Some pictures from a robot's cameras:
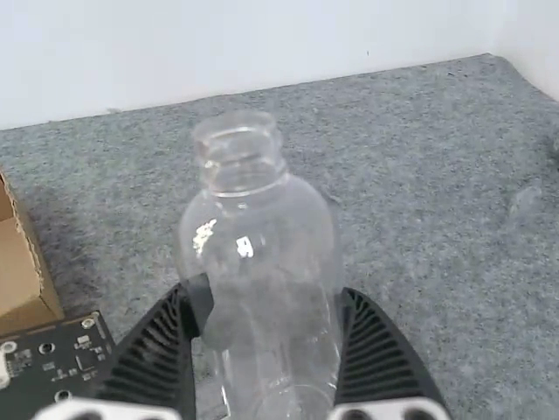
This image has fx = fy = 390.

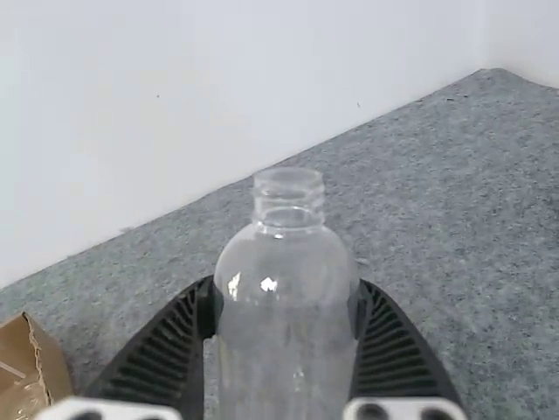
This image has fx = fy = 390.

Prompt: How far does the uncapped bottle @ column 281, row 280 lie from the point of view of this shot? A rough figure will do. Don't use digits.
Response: eleven centimetres

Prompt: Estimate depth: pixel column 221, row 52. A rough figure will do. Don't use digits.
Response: forty-three centimetres

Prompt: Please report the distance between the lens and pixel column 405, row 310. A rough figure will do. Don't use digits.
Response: twenty-eight centimetres

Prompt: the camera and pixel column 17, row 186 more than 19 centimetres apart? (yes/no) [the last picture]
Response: yes

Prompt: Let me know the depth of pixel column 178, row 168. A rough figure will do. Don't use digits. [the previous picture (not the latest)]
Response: forty centimetres

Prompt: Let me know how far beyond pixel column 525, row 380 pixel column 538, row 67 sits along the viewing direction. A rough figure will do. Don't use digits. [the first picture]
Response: twenty-eight centimetres

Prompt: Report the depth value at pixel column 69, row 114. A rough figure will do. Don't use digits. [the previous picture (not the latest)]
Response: forty-seven centimetres

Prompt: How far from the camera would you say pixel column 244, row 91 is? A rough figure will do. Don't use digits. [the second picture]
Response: forty-six centimetres

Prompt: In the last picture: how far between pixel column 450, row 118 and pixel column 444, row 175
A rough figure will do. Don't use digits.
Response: twelve centimetres

